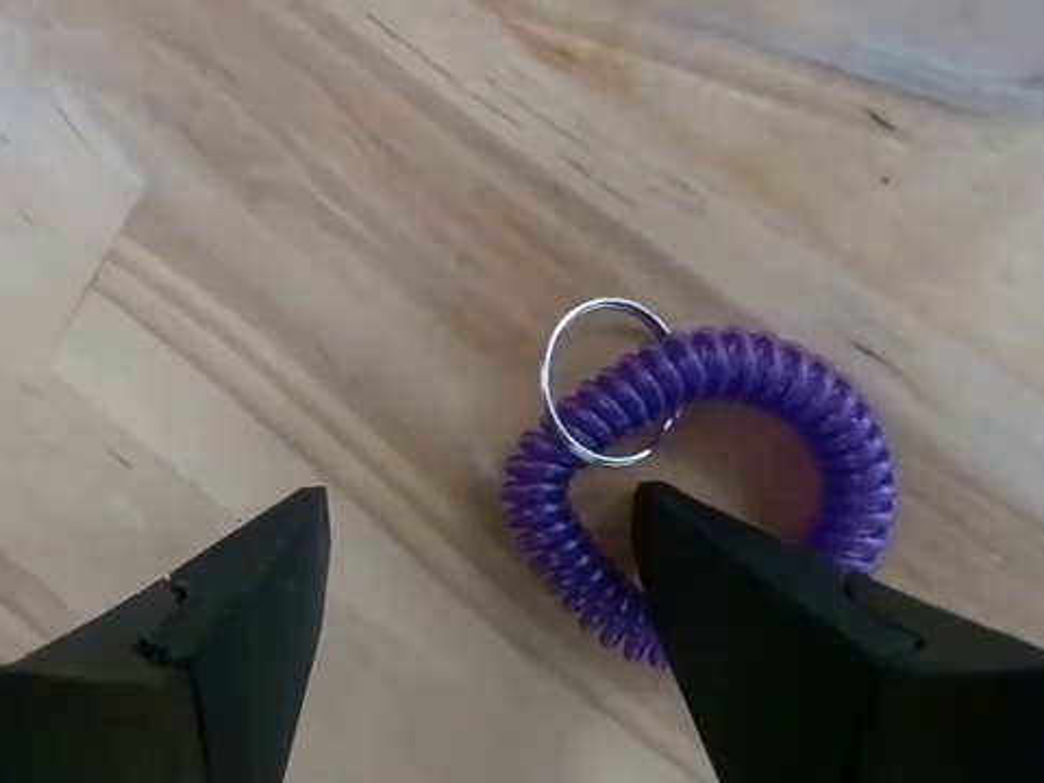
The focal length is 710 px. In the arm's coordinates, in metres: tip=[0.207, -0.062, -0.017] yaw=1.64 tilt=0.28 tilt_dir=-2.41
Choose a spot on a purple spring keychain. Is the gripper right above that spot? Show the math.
Purple spring keychain: at (710, 490)
Spot straight below the gripper: (489, 514)
Error right in the picture ≈ 0.031 m
Error up in the picture ≈ 0.006 m
Picture right, in the arm's axes = (cos(yaw), sin(yaw)) = (cos(1.64), sin(1.64)) = (-0.069, 0.998)
Picture up, in the arm's axes = (-sin(yaw), cos(yaw)) = (-0.998, -0.069)
Move = error right · picture right + error up · picture up = 0.031 · (-0.069, 0.998) + 0.006 · (-0.998, -0.069) = (-0.008, 0.031) m
New position = tip + move = (0.207, -0.062) + (-0.008, 0.031) = (0.199, -0.031) m
Distance to move = √((-0.008)² + 0.031²) = 0.032 m
Lined up (within 0.02 m)? 0.032 ≥ 0.02, so no
